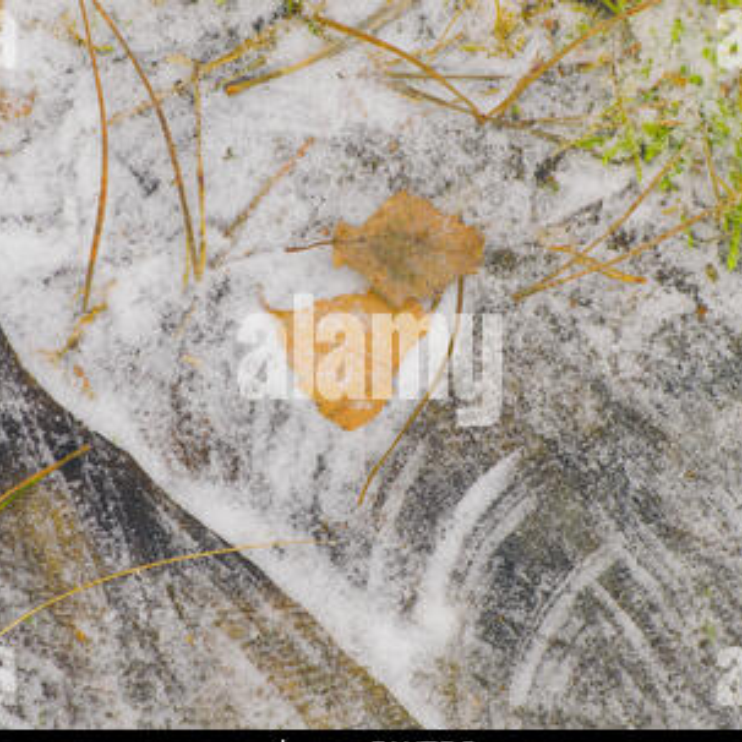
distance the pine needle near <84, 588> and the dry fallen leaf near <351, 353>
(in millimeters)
73mm.
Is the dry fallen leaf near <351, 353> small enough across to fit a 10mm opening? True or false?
False.
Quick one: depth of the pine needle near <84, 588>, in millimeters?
155mm.
